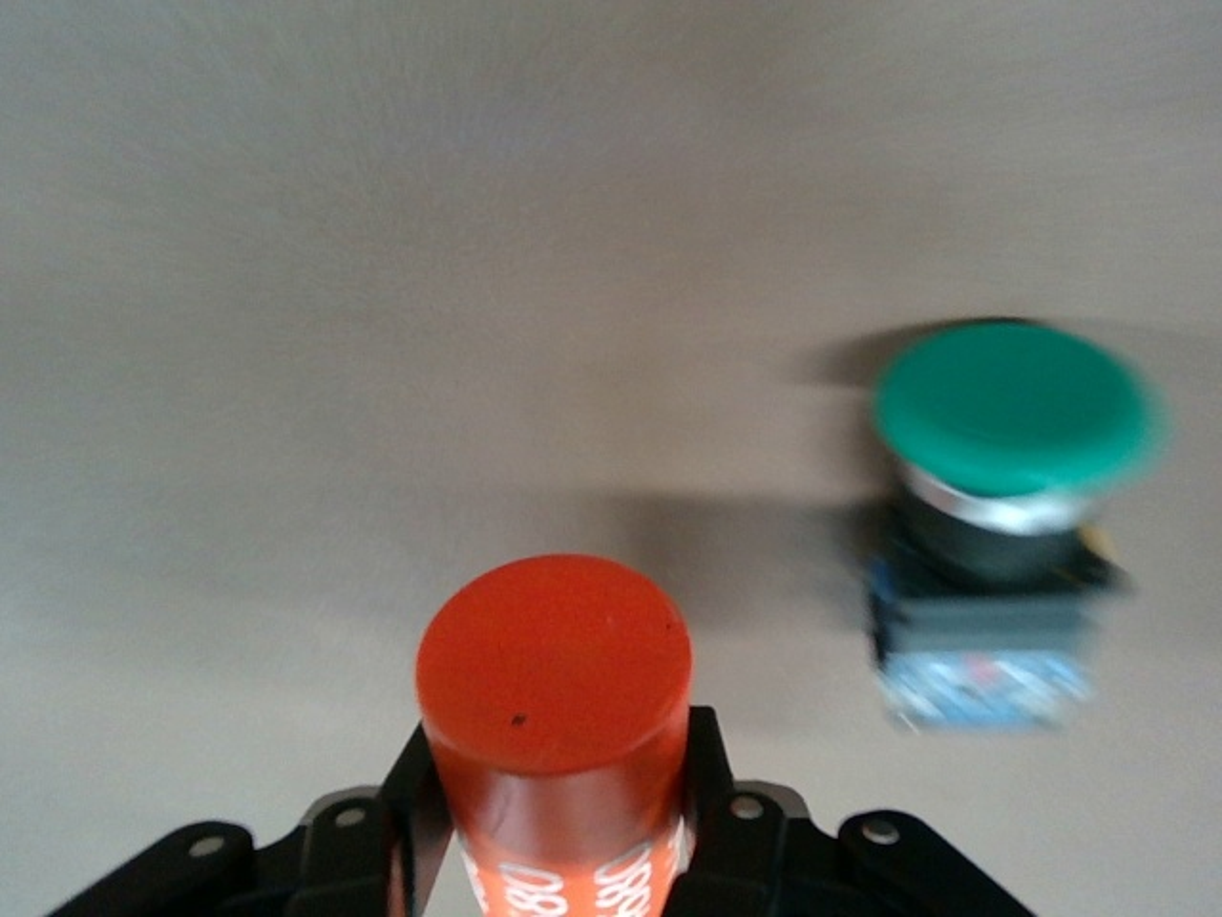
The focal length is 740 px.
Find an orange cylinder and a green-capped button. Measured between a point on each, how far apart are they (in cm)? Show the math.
Orange cylinder: at (554, 669), depth ~ 11.7 cm
Green-capped button: at (1007, 409), depth ~ 11.0 cm
Offset across the image ~ 7.9 cm
Depth offset = 11.7 - 11.0 = 0.7 cm
Distance = sqrt(offset across the image**2 + depth offset**2) = sqrt(7.9**2 + 0.7**2) = 7.9 cm
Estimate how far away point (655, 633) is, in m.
0.123
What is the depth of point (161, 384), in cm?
15.3
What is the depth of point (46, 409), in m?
0.162
